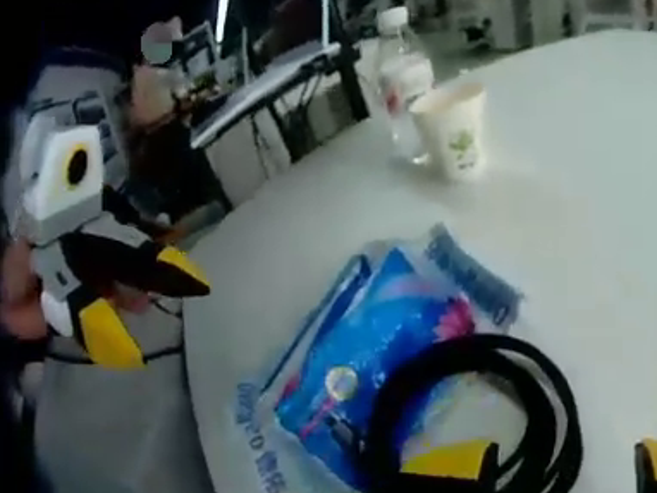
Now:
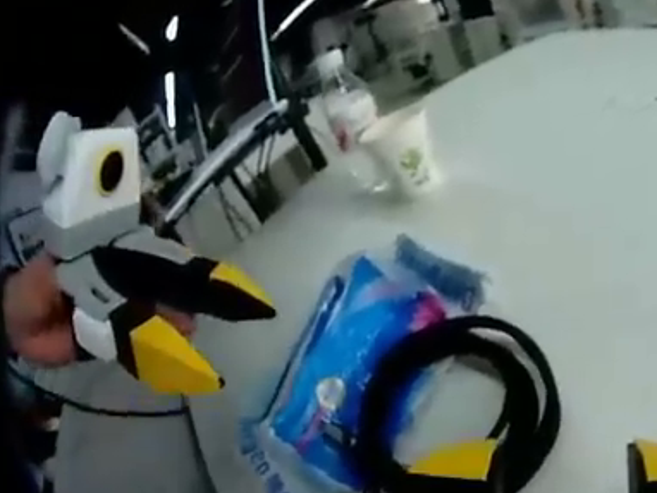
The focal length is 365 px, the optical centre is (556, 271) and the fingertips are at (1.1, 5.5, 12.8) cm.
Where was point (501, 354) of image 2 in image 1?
[525, 380]
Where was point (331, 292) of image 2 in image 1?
[354, 271]
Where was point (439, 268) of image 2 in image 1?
[474, 275]
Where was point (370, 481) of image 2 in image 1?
[372, 485]
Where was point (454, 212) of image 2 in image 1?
[496, 203]
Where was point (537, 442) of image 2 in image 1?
[553, 479]
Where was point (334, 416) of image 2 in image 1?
[343, 411]
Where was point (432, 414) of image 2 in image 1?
[447, 428]
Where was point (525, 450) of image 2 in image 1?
[537, 485]
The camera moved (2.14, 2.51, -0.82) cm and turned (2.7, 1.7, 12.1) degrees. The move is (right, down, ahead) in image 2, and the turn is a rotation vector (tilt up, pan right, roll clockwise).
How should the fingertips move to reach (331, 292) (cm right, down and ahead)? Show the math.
In image 1: (354, 271)
Lens distortion: large, but it has little effect on this depth
With the camera's turn undone = (354, 271) rotated by (-2.7, -1.7, -12.1) degrees = (345, 333)
Disparity in y = 333 - 292 = 41 px
Pixels from centre = 333 - 271 = 62 px
Depth = (focal length × move down - pixels from centre × move ahead) / disparity = (365 × 2.51 - 62 × (-0.82)) / 41 = (916.15 - (-50.84)) / 41 = 966.99 / 41 = 23.6 cm
Right of the camera ≈ -16.9 cm
Down from the camera ≈ 1.6 cm
From the fingertips = (right, down, depth) - fingertips = (-16.9, 1.6, 23.6) - (1.1, 5.5, 12.8) = (-18.0, -3.9, 10.8) cm
Between the fingers? no
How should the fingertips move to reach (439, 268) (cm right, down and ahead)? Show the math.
In image 1: (474, 275)
Lens distortion: small
With the camera's turn undone = (474, 275) rotated by (-2.7, -1.7, -12.1) degrees = (467, 311)
Disparity in y = 311 - 268 = 43 px
Pixels from centre = 311 - 271 = 40 px
Depth = (focal length × move down - pixels from centre × move ahead) / disparity = (365 × 2.51 - 40 × (-0.82)) / 43 = (916.15 - (-32.8)) / 43 = 948.95 / 43 = 22.1 cm
Right of the camera ≈ -7.3 cm
Down from the camera ≈ -0.2 cm
From the fingertips = (right, down, depth) - fingertips = (-7.3, -0.2, 22.1) - (1.1, 5.5, 12.8) = (-8.4, -5.7, 9.3) cm
Between the fingers? no
